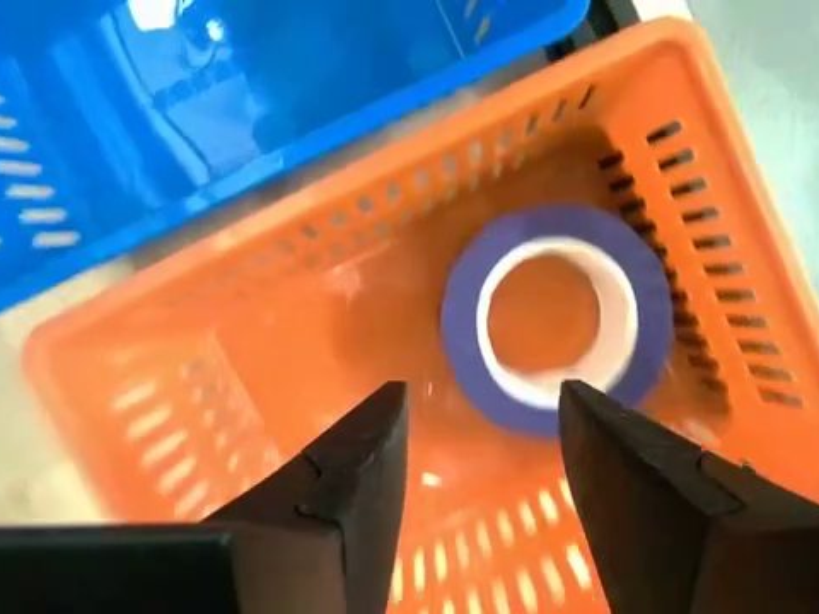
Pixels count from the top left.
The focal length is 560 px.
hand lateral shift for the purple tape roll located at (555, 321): right 0.025 m
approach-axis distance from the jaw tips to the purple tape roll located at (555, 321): 0.059 m
